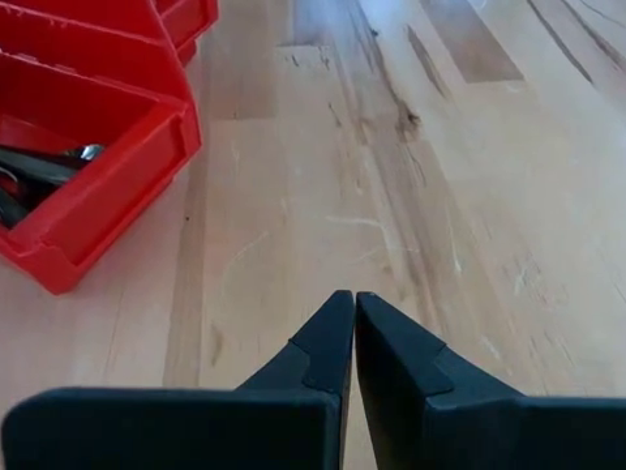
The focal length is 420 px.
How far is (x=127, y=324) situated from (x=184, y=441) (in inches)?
6.27

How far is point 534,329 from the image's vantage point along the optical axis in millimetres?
181

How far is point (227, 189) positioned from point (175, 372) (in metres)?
0.099

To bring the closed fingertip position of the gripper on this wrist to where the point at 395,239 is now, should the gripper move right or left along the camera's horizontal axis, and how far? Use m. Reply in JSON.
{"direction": "right", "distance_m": 0.030}

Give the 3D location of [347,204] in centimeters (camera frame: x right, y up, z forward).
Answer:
(1.8, 1.6, 22.1)

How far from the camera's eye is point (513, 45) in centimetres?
32.5

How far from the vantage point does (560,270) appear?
7.85 inches

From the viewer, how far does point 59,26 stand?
0.181 meters

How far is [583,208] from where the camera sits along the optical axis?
0.223m

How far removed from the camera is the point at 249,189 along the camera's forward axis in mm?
227

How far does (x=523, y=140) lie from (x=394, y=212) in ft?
0.342

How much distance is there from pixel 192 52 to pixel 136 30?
0.138m

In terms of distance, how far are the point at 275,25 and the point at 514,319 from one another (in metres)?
0.278

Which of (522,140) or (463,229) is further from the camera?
(522,140)

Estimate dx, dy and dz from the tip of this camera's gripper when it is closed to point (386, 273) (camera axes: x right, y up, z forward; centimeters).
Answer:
(2.4, 0.2, 8.7)

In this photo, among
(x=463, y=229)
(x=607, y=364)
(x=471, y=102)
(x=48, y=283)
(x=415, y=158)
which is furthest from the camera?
(x=471, y=102)

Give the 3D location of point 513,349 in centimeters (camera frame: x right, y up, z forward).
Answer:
(8.4, -4.8, 17.5)

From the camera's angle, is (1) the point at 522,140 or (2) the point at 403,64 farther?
(2) the point at 403,64

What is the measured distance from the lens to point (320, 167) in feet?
0.781

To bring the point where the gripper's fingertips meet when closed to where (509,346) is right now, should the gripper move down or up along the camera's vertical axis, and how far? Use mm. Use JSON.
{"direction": "down", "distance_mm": 27}

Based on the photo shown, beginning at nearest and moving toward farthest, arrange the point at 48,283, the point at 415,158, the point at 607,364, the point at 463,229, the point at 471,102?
1. the point at 48,283
2. the point at 607,364
3. the point at 463,229
4. the point at 415,158
5. the point at 471,102

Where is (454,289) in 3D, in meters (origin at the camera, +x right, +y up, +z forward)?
(0.065, -0.025, 0.192)

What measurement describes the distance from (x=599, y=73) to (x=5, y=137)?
39.3 cm

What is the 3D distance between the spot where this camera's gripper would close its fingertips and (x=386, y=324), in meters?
0.027

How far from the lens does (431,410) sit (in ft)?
0.180

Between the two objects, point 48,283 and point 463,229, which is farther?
point 463,229

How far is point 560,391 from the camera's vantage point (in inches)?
6.49
